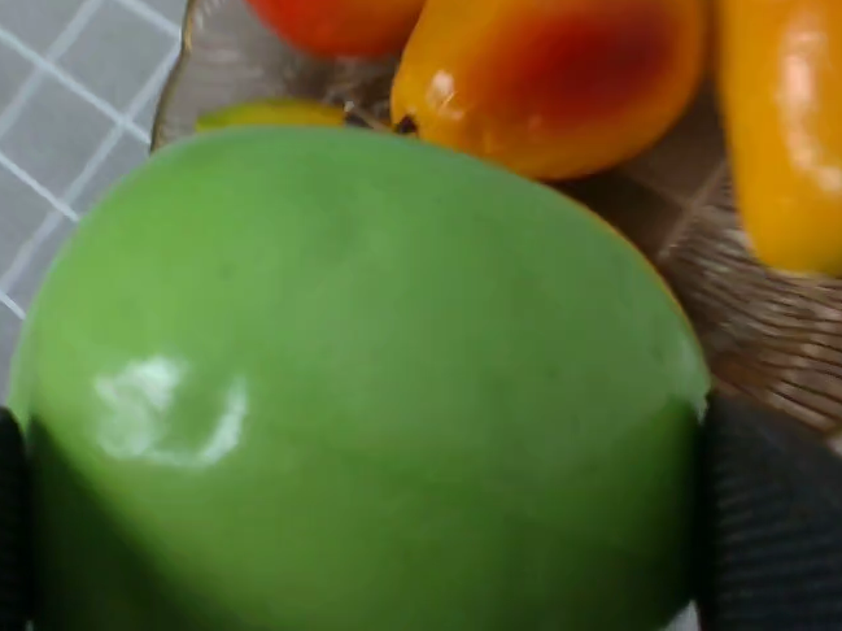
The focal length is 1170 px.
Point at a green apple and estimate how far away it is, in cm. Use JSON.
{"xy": [360, 373], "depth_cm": 9.1}
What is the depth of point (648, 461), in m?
0.099
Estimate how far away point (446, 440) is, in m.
0.090
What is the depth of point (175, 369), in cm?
9.3
